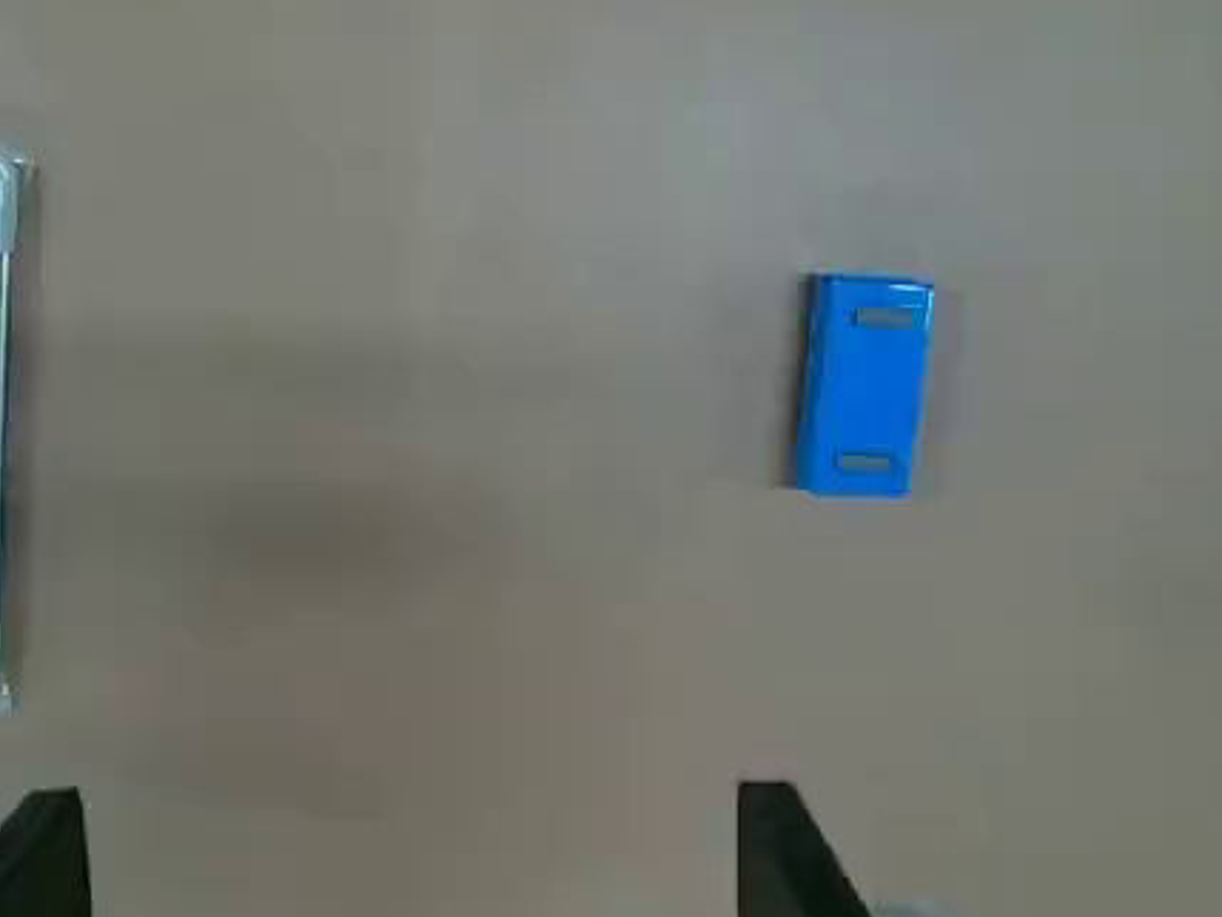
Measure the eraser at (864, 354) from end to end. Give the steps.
Physical span ≈ 10.9 cm
Opposite edges: (856, 496), (869, 274)
Apparent span = √((869 - 856)² + (496 - 274)²) = 222 px
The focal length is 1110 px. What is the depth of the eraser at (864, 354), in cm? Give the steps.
Depth = focal length × physical span / apparent span = 1110 × 10.9 / 222 = 54.5 cm
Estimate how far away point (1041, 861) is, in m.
0.600
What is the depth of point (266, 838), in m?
0.615
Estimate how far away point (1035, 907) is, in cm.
60.3
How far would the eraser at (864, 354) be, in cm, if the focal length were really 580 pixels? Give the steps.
Depth = focal length × physical span / apparent span = 580 × 10.9 / 222 = 28.5 cm
